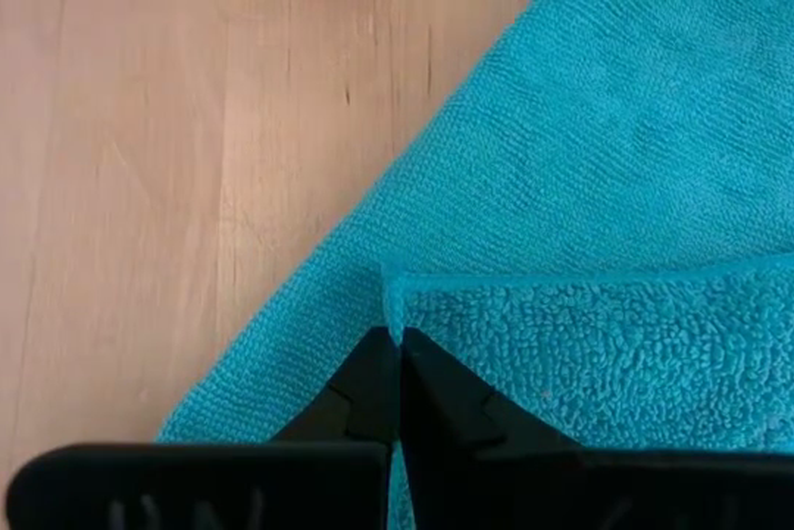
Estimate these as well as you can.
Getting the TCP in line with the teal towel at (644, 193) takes 6.7 cm right and 3.2 cm up.
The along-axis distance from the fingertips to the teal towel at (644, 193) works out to 2.8 cm.
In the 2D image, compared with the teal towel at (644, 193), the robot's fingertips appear lower.
